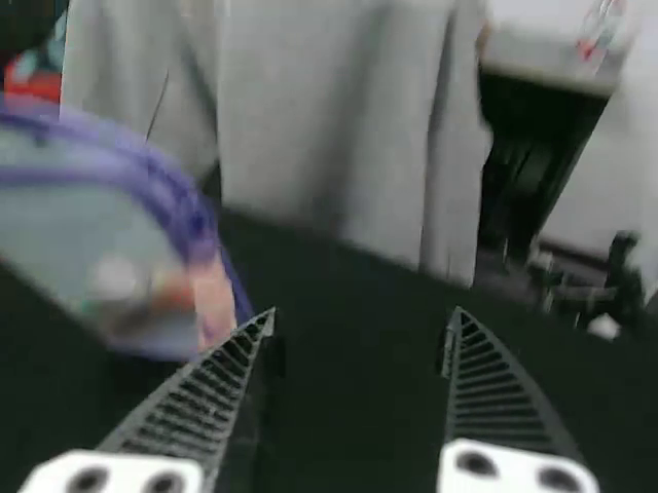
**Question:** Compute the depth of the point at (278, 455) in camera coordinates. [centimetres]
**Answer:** 31 cm

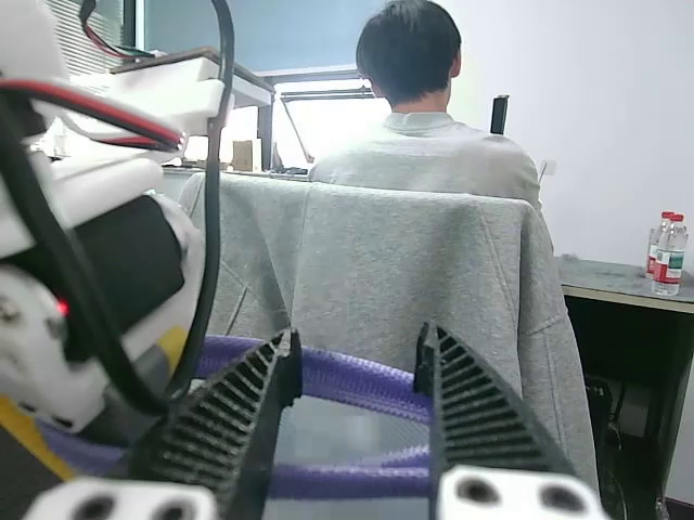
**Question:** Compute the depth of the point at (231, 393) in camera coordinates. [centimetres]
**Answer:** 10 cm

